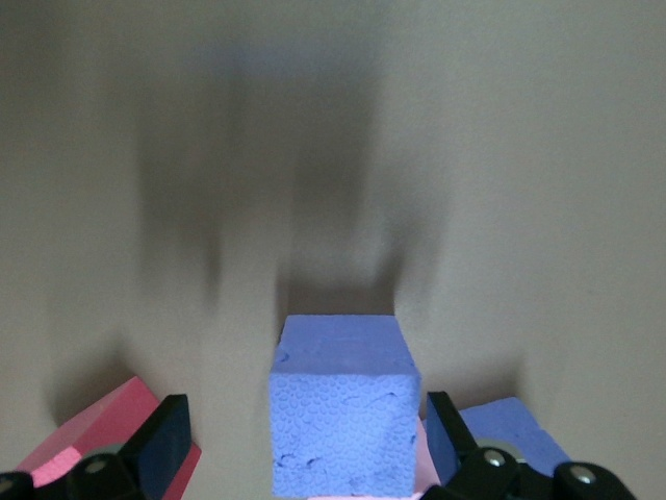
Please tell me the depth of the spot at [559, 264] as seen from the camera.
It's 21.3 cm away.

So how far away from us is the spot at [241, 139] in this picture?
Approximately 19.7 cm.

I'd like the distance from the camera to the spot at [543, 184].
The spot at [543, 184] sits about 20.5 cm away.

Out of the spot at [442, 374] and the spot at [180, 56], which is closer in?
The spot at [180, 56], I think.

How much distance separates the camera from the spot at [105, 410]?
Roughly 18.7 cm from the viewpoint.

Say the depth of the spot at [429, 74].
Roughly 19.4 cm.

